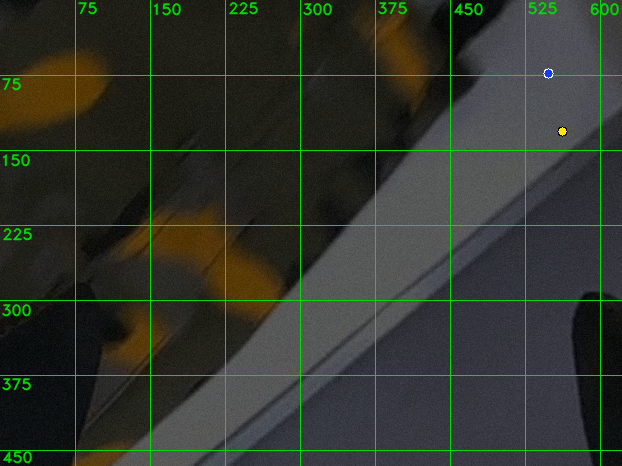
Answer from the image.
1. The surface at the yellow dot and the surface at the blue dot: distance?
28 mm.
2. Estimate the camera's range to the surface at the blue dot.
369 mm.
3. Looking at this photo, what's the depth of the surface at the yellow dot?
382 mm.
